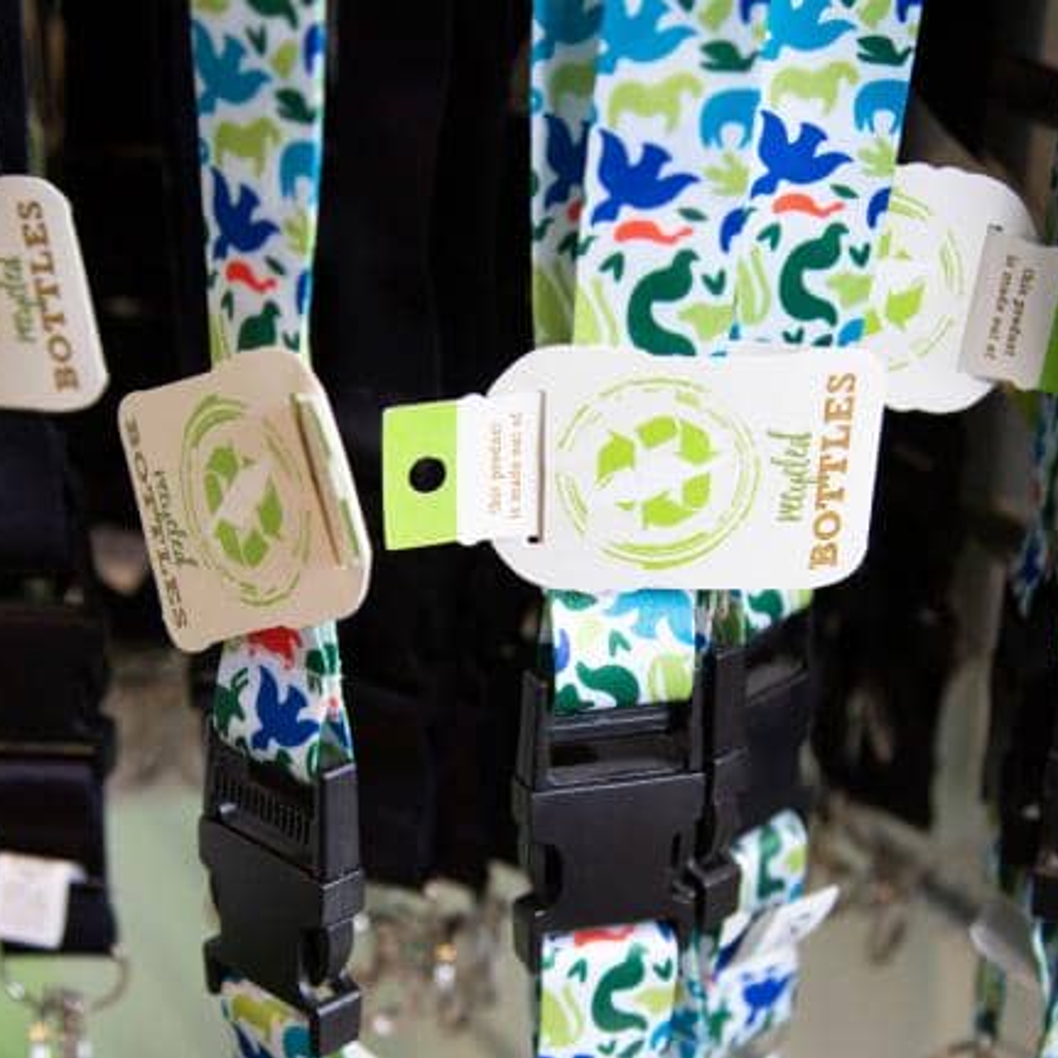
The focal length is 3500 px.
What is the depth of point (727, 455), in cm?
53.1
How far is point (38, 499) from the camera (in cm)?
59.9
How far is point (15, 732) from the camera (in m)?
0.61
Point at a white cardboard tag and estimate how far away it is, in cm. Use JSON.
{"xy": [651, 467], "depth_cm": 52.8}
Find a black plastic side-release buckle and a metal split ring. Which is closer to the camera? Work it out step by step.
Black plastic side-release buckle: at (285, 887), depth ≈ 55.1 cm
Metal split ring: at (62, 1034), depth ≈ 65.0 cm
Depths: 55.1 < 65.0
Answer: black plastic side-release buckle
